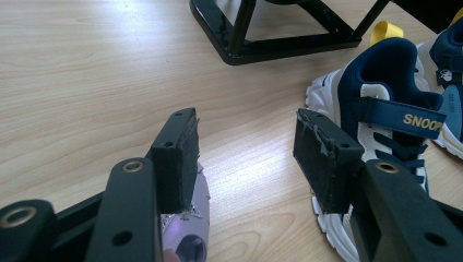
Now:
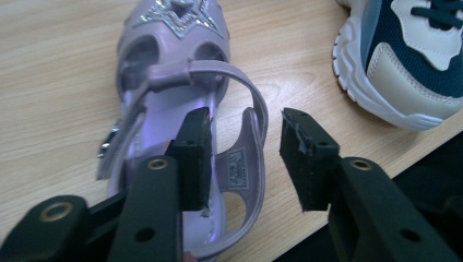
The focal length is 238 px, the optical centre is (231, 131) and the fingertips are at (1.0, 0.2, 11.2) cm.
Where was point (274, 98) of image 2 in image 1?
[255, 248]
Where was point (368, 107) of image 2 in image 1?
[346, 258]
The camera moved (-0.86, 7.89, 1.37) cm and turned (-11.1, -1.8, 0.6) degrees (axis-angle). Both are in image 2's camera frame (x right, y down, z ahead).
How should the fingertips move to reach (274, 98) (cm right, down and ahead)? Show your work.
Match in image 1: (255, 248)
Lens distortion: small
Corrected for the turn = (255, 248) rotated by (11.1, 1.8, -0.6) degrees = (262, 195)
Disparity in y = 195 − 98 = 97 px
Pixels from centre = 195 − 131 = 64 px
Depth = (focal length × move down − pixels from centre × move ahead) / disparity = (238 × 7.89 − 64 × 1.37) / 97 = (1877.82 − 87.68) / 97 = 1790.14 / 97 = 18.5 cm
Right of the camera = (x − centre x) × depth / focal length = (274 − 231) × 18.5 / 238 = 3.3 cm
Down from the camera = (y − centre y) × depth / focal length = (98 − 131) × 18.5 / 238 = -2.6 cm
Offset = (right, down, depth) − fingertips = (3.3, -2.6, 18.5) − (1.0, 0.2, 11.2) = (2.3, -2.8, 7.3) cm
Between the fingers? no
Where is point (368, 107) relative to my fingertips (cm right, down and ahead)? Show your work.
Match in image 1: (346, 258)
Lens distortion: small
Corrected for the turn = (346, 258) rotated by (11.1, 1.8, -0.6) degrees = (347, 204)
Disparity in y = 204 − 107 = 97 px
Pixels from centre = 204 − 131 = 73 px
Depth = (focal length × move down − pixels from centre × move ahead) / disparity = (238 × 7.89 − 73 × 1.37) / 97 = (1877.82 − 100.01) / 97 = 1777.81 / 97 = 18.3 cm
Right of the camera = (x − centre x) × depth / focal length = (368 − 231) × 18.3 / 238 = 10.5 cm
Down from the camera = (y − centre y) × depth / focal length = (107 − 131) × 18.3 / 238 = -1.8 cm
Offset = (right, down, depth) − fingertips = (10.5, -1.8, 18.3) − (1.0, 0.2, 11.2) = (9.5, -2.0, 7.1) cm
Between the fingers? no
